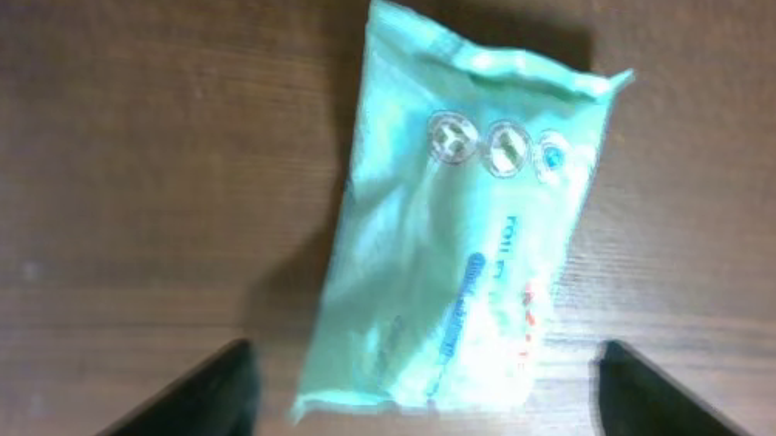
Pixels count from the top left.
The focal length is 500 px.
Does the extended centerline of the gripper come within 2 centimeters of the teal plastic packet at (479, 129)? Yes or no?
No
how far in front of the tool tip is the teal plastic packet at (479, 129), along the approach
Around 5.1 centimeters forward.
